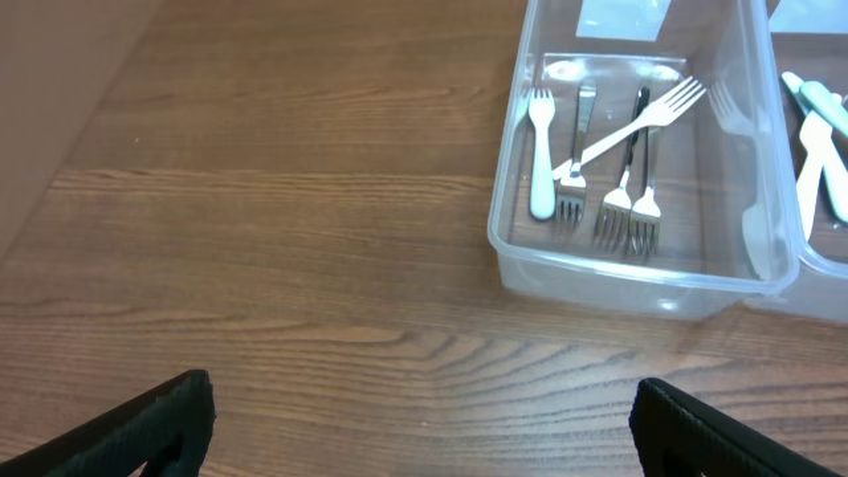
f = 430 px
(1) How much further along its pointing direction must the tool tip go to reach the level of the metal fork at (573, 184)? Measure in millimeters.
Solution: roughly 317 millimeters
(2) In this picture, the metal fork at (573, 184) is left of the gripper or right?
Solution: right
